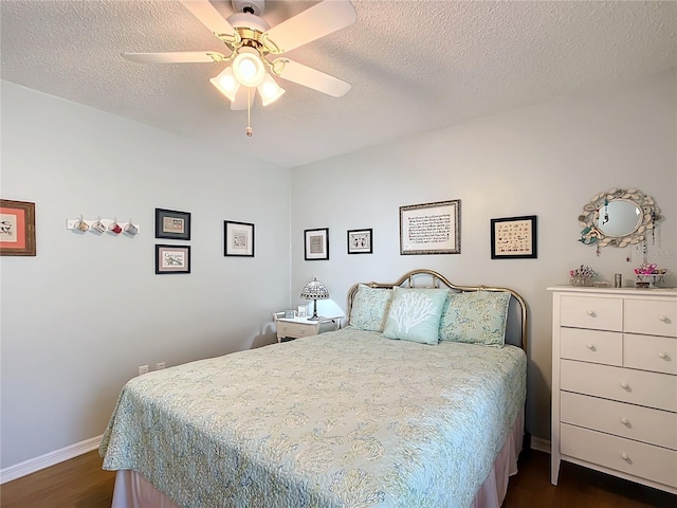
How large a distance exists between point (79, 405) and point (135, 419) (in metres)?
1.25

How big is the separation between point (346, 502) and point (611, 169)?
254 cm

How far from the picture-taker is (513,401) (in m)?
2.05

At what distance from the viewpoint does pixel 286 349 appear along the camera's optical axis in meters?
2.37

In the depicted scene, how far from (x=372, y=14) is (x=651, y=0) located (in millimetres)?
1206

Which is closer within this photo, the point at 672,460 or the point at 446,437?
the point at 446,437

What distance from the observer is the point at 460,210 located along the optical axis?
2.89m

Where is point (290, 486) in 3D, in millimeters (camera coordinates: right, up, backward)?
(-141, -682, -1012)

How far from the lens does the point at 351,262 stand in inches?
142

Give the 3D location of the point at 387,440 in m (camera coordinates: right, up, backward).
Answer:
(0.16, -0.62, -1.15)

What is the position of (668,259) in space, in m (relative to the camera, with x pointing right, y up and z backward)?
(1.99, -0.04, -2.08)

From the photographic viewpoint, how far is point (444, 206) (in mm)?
2969

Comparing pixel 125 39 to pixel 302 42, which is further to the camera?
pixel 125 39

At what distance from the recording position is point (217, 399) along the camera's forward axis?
4.93 ft

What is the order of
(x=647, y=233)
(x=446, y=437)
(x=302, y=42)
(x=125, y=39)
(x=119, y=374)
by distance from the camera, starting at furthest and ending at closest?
(x=119, y=374)
(x=647, y=233)
(x=125, y=39)
(x=302, y=42)
(x=446, y=437)

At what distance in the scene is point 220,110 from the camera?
2596mm

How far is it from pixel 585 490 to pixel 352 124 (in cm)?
292

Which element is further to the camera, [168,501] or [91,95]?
[91,95]

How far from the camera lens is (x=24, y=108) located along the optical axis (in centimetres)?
225

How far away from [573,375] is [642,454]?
462 mm

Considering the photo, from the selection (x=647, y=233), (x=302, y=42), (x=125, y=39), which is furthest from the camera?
(x=647, y=233)

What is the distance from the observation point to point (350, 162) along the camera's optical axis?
3.62m

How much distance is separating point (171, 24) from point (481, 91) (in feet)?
6.19
